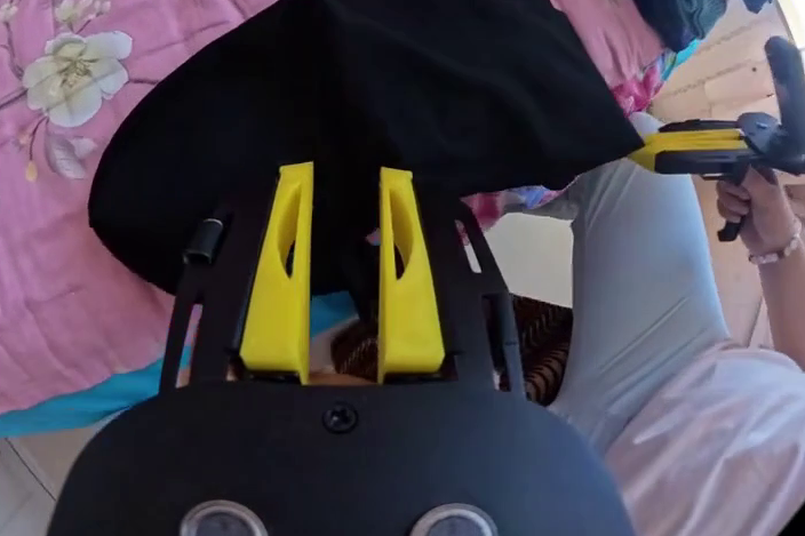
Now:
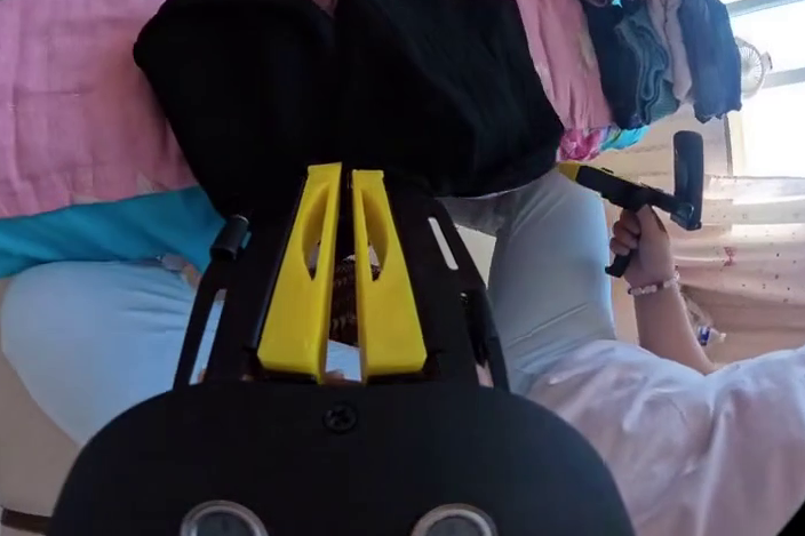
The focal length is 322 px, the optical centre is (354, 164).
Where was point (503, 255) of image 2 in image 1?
[583, 255]
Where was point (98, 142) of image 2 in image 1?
[107, 327]
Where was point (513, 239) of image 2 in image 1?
[591, 236]
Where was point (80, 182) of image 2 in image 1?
[110, 360]
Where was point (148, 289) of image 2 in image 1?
hidden
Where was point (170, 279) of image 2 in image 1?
hidden
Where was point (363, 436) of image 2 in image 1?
on the gripper
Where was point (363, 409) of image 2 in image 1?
on the gripper
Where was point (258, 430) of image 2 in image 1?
on the gripper
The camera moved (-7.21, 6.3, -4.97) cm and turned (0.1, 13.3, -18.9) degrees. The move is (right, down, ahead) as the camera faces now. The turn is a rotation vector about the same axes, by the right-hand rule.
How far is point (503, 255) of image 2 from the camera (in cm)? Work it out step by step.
In image 1: (583, 255)
Lens distortion: too large to triangulate
Estimated depth ≈ 47.2 cm
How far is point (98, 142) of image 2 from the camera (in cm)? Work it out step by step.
In image 1: (107, 327)
Lens distortion: too large to triangulate
Estimated depth ≈ 17.6 cm
